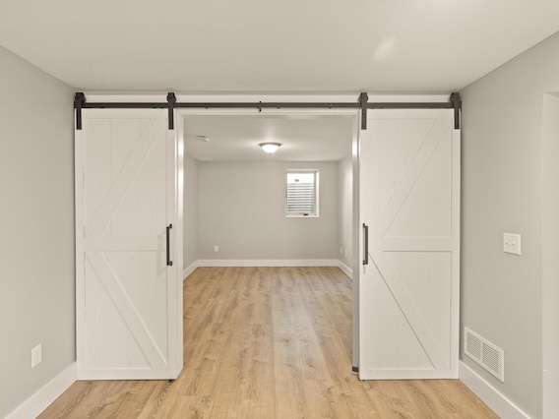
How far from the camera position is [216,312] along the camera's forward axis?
15.0 feet

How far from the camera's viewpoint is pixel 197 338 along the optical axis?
3.63 m

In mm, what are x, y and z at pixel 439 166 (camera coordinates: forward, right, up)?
(2822, 1290, 346)

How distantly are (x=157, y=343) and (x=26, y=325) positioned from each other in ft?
3.08

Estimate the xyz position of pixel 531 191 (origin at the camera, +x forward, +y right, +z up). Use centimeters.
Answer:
(208, 150, 11)

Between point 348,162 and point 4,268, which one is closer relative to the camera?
point 4,268

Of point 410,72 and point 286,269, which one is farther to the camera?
point 286,269

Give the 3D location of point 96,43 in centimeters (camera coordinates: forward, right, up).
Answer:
(200, -106, 96)

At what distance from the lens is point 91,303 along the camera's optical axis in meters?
2.76

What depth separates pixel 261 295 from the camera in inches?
214

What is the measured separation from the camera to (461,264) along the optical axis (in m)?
2.84

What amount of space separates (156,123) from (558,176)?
9.00 feet

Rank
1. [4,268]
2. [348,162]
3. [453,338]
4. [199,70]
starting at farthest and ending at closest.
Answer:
[348,162] > [453,338] > [199,70] > [4,268]

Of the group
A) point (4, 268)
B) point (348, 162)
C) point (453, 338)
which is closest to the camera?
point (4, 268)

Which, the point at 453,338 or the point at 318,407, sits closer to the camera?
the point at 318,407

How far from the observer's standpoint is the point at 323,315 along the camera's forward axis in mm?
4464

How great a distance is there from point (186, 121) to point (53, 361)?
2686 mm

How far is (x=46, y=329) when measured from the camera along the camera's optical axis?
2.40 meters

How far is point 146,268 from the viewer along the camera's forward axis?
2.78 metres

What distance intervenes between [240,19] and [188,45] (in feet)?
1.46

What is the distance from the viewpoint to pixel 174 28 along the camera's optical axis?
6.00ft

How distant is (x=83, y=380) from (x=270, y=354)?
1.56 metres

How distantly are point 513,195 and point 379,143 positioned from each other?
1.02 m
